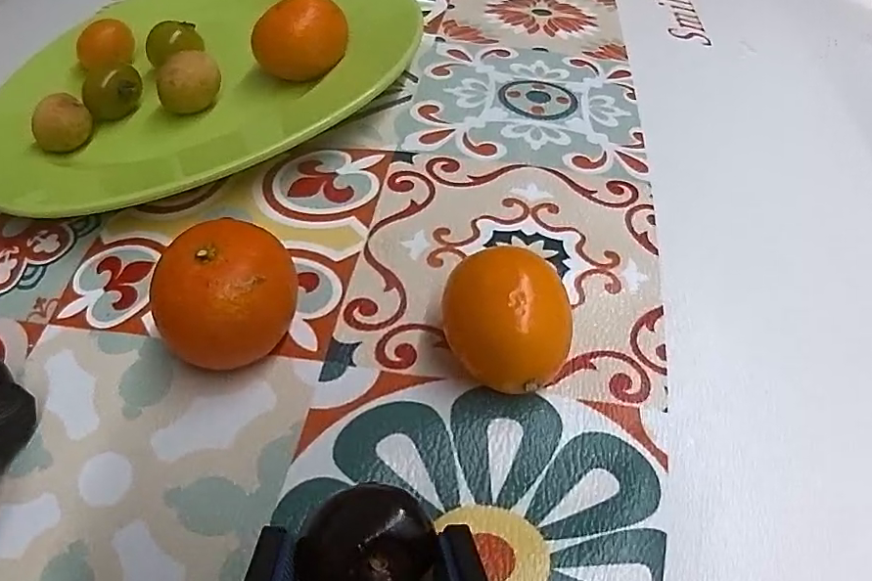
If we cropped this photo down to only its left half, would the orange @ (221, 287) still be in it?
Yes.
Suppose the image is mirrored so that its left and right trade places. Is the green plate @ (157, 155) then on the left or right side?
Right.
Explaining to a person looking back at the camera: is the dark fruit @ (368, 547) on their right or left relative to the orange @ (221, 287)?
Left.
